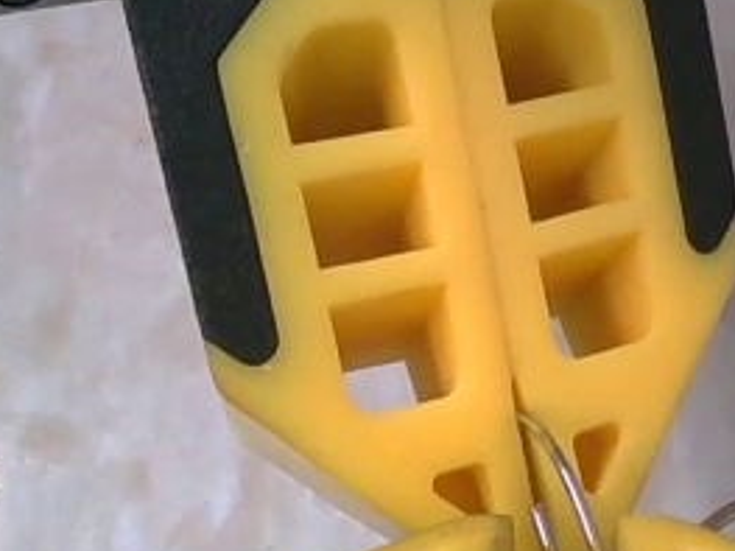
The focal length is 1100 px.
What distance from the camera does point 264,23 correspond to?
97 mm

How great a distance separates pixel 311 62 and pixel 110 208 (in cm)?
27.0

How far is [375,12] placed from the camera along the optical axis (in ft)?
0.319

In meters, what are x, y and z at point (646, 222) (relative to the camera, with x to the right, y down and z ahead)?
(0.026, -0.005, 0.102)

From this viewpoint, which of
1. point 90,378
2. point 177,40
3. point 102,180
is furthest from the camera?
point 102,180

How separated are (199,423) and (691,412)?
0.452 ft

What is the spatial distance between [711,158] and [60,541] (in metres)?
0.247

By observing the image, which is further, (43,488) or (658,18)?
(43,488)

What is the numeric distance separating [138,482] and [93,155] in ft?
0.370

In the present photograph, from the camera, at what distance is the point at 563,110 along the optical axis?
0.327 ft

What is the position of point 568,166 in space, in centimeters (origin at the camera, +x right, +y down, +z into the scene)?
(2.0, -1.1, 10.7)

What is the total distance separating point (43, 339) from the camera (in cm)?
33.9

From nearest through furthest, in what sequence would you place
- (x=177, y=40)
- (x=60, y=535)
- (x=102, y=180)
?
(x=177, y=40) → (x=60, y=535) → (x=102, y=180)

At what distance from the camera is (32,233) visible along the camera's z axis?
0.357 metres

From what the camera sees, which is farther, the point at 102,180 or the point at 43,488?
the point at 102,180

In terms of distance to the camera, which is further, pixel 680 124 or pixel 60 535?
pixel 60 535

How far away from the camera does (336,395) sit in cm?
9.9

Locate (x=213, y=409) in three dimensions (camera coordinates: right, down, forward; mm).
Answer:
(-41, 36, 323)

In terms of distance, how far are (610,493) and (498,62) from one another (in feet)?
0.138

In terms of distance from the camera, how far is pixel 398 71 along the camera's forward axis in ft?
0.324

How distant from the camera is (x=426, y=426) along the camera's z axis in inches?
3.92

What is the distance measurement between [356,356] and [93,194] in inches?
10.48

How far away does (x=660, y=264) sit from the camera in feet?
0.335
